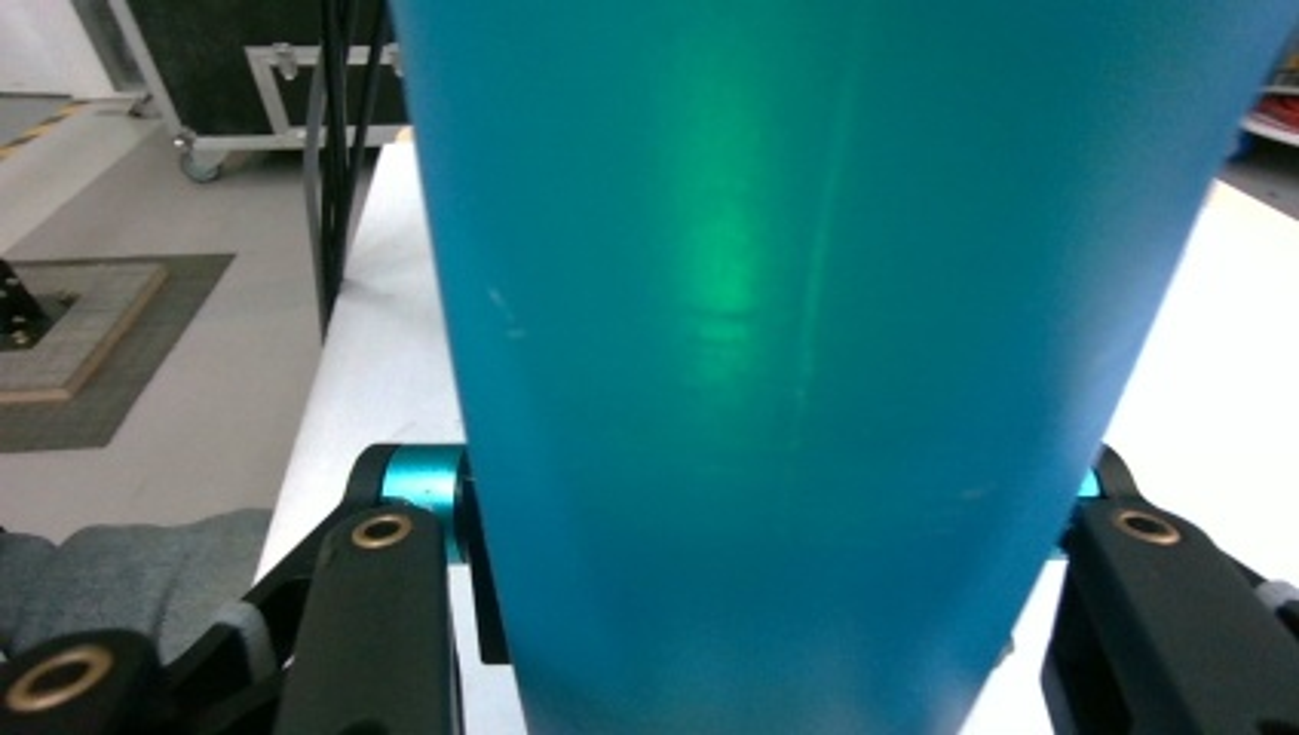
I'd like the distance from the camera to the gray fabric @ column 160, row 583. Seen from the camera, the gray fabric @ column 160, row 583 lies at a depth of 30.7 centimeters.
